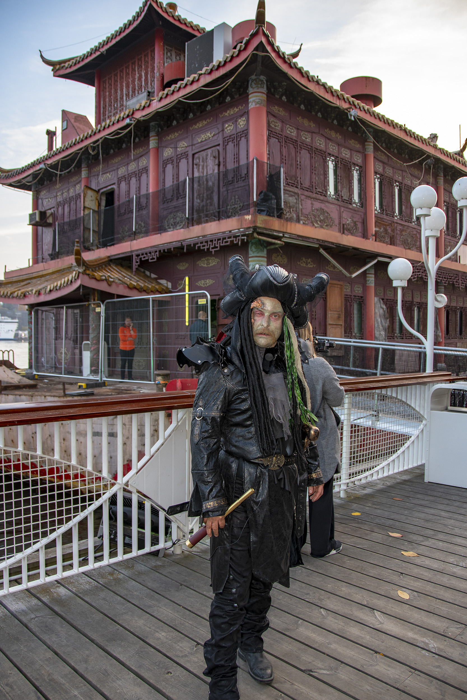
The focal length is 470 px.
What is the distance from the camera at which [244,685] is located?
217cm

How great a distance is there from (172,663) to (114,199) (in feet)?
50.1

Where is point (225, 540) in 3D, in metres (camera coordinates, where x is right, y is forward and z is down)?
(-0.04, 2.06, 0.84)

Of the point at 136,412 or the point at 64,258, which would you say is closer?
the point at 136,412

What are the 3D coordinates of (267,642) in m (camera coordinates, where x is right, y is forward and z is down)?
(0.18, 2.47, 1.55)

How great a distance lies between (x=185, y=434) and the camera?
355 centimetres

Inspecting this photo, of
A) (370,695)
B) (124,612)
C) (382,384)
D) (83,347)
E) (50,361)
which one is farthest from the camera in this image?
(50,361)

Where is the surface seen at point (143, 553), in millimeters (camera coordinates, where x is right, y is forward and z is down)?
(-667, 3459, 1518)

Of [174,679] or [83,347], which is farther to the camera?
[83,347]

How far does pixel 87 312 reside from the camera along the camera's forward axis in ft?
46.7

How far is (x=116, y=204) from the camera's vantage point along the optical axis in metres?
15.2

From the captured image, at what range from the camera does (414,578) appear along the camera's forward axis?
10.5ft

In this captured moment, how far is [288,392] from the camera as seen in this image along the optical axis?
225 centimetres

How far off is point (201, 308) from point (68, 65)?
1278cm

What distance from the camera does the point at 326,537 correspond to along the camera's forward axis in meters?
3.47

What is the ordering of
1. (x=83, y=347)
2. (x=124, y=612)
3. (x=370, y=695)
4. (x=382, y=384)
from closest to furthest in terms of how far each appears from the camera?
(x=370, y=695), (x=124, y=612), (x=382, y=384), (x=83, y=347)

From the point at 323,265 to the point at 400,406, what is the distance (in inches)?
322

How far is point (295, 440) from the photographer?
2285mm

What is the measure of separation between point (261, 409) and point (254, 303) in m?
0.49

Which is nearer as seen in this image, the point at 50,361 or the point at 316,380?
the point at 316,380

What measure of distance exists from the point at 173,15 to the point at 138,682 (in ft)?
54.4

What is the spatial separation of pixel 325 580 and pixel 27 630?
1851mm

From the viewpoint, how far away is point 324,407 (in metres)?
3.50
